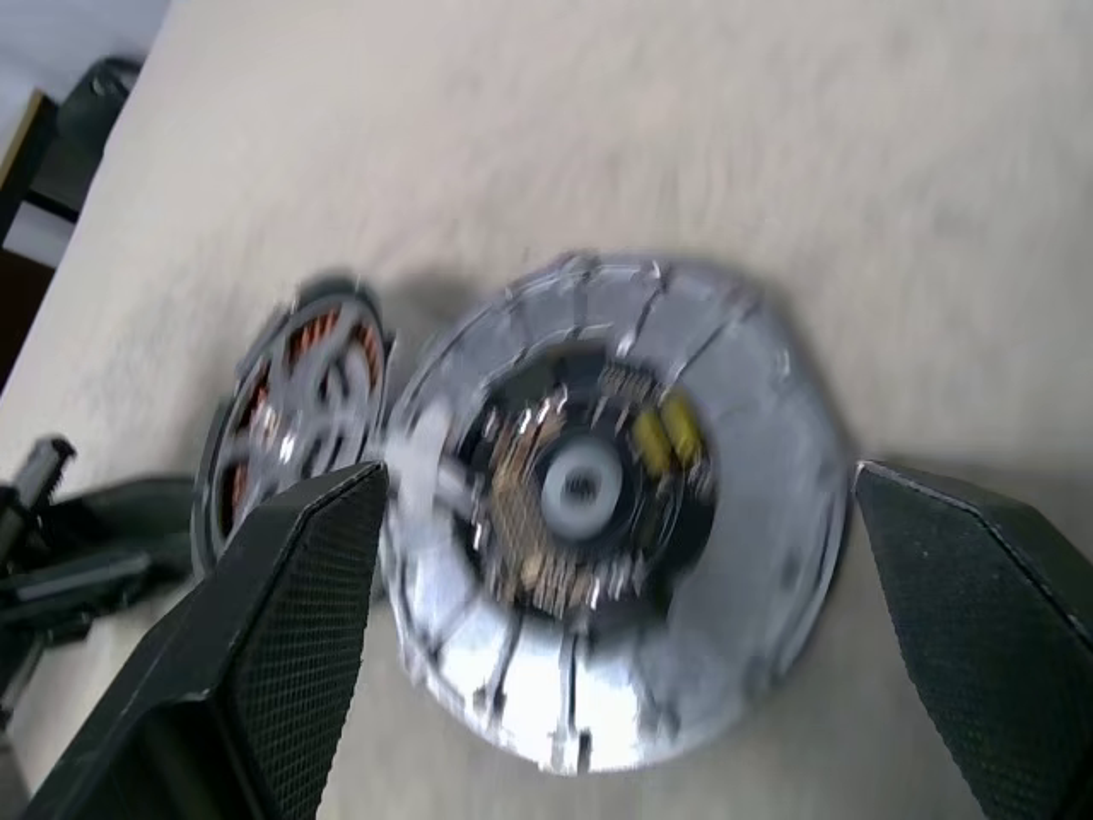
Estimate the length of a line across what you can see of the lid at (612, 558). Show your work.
True size: about 9.0 cm
Endpoints: (605, 769), (624, 255)
Apparent size = sqrt((624 - 605)^2 + (769 - 255)^2) = 514 px
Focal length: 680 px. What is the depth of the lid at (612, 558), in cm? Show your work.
Distance = focal length * true size / apparent size = 680 * 9.0 / 514 = 11.9 cm
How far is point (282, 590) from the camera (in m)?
0.066
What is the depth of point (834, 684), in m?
0.098
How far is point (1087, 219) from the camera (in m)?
0.098
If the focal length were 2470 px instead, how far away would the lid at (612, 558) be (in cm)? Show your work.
Distance = focal length * true size / apparent size = 2470 * 9.0 / 514 = 43.2 cm
